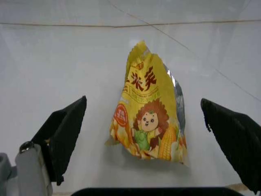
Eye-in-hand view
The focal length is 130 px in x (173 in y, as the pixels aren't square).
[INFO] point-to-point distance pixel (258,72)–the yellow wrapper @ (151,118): 20.1 cm.
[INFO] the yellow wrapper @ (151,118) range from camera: 12.5 cm.
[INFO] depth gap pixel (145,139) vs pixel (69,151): 3.2 cm.
